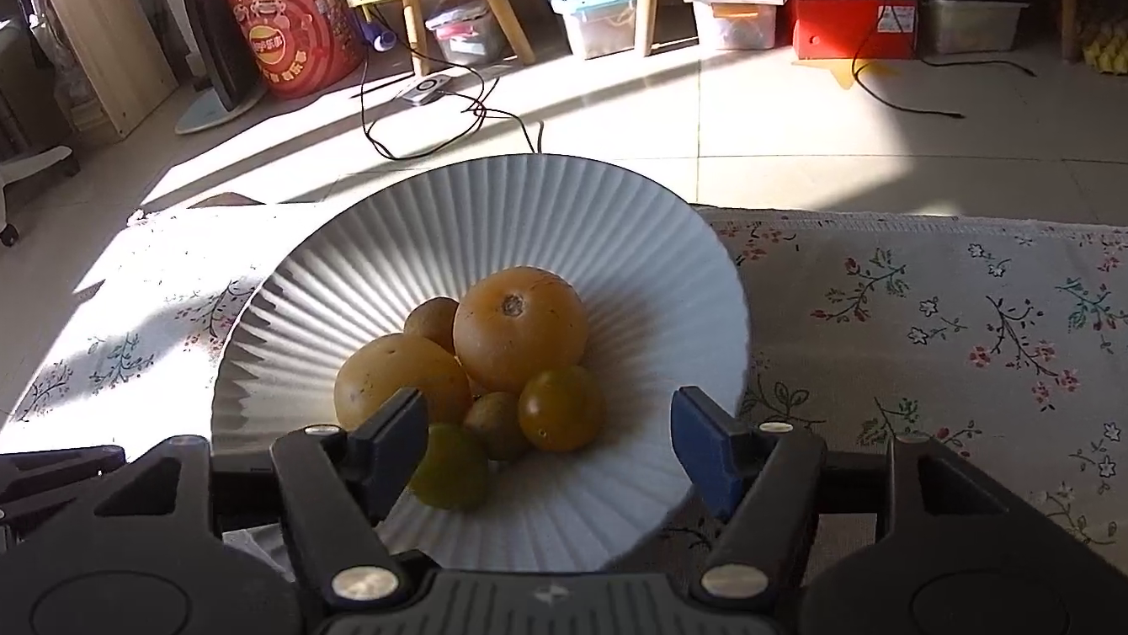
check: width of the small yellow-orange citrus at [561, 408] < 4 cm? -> Yes
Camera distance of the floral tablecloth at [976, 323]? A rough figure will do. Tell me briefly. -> Looks like 22 cm.
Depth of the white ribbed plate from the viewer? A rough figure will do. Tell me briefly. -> Looks like 24 cm.
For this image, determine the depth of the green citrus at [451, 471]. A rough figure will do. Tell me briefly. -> It's roughly 19 cm from the lens.
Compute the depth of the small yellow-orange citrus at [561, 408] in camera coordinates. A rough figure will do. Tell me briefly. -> The depth is 20 cm.
